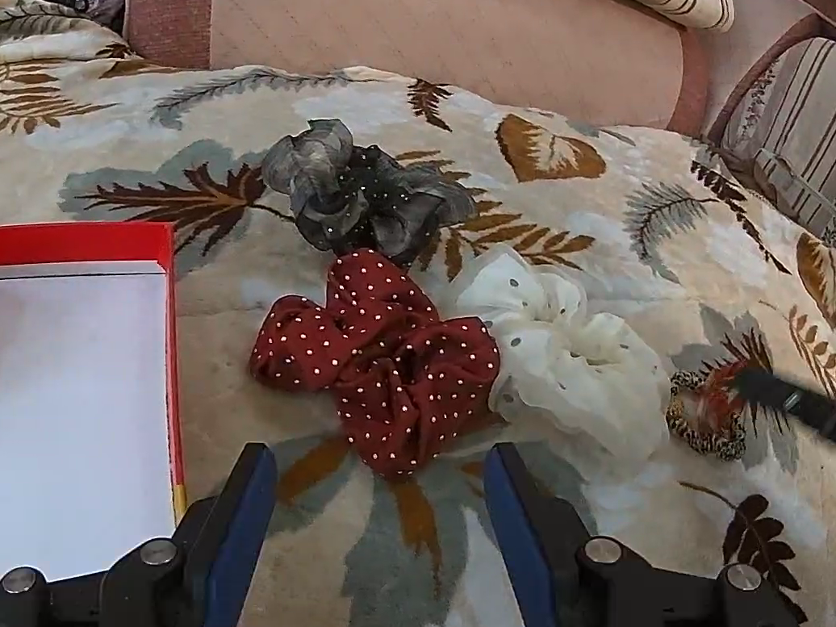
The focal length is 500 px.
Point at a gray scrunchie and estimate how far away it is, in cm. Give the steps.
Position in the image: (362, 194)
Opposite edges: (266, 153), (435, 238)
Span in pixels = √((435 − 266)² + (238 − 153)²) = 189 px
Real span ≈ 8.9 cm
Distance from the camera = focal length × real span / span in pixels = 500 × 8.9 / 189 = 23.5 cm
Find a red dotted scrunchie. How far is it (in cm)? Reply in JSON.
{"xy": [386, 360], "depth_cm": 18.3}
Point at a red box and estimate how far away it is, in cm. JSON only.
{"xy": [173, 352], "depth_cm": 16.3}
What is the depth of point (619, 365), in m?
0.217
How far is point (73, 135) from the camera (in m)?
0.285
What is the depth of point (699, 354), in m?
0.285
